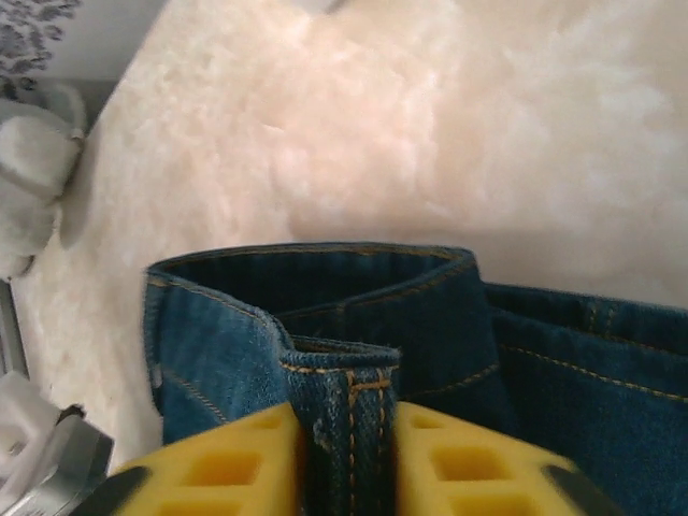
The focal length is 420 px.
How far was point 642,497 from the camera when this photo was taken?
0.477 ft

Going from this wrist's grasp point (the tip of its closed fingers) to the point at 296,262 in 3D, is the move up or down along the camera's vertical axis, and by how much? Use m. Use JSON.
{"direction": "up", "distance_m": 0.035}

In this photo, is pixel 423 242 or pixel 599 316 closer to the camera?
pixel 599 316

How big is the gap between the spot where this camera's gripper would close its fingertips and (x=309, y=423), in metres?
0.02

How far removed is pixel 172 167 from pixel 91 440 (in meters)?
0.21

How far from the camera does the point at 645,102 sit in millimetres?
158

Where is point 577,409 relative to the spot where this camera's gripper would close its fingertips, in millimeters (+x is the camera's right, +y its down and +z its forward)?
(88, 20, 66)

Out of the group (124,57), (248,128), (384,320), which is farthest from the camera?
(124,57)

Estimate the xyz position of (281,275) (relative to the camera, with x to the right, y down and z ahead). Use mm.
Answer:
(-30, 6, 203)

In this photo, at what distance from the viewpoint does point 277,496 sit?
0.202ft

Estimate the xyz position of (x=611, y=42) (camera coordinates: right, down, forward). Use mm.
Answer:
(108, -89, 168)

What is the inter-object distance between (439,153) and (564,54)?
0.07 m

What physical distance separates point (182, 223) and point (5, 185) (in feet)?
0.60

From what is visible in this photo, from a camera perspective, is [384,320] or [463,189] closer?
[384,320]

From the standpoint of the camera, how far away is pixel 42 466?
0.16 m

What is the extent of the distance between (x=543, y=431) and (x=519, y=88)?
5.68 inches

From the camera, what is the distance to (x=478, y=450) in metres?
0.07

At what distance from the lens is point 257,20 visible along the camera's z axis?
29.9cm

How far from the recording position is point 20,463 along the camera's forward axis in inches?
6.40

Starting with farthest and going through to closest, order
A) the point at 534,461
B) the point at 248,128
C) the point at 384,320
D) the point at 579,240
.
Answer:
the point at 248,128
the point at 579,240
the point at 384,320
the point at 534,461

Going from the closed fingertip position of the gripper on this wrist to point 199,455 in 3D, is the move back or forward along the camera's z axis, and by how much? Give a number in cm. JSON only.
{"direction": "back", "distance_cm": 2.4}

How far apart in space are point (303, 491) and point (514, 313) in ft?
0.41

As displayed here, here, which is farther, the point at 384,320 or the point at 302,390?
the point at 384,320

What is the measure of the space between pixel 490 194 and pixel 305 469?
0.14 m

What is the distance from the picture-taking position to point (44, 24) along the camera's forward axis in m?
0.40

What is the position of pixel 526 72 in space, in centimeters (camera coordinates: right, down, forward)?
(8.1, -8.4, 18.6)

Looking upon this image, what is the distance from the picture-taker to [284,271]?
0.667 feet
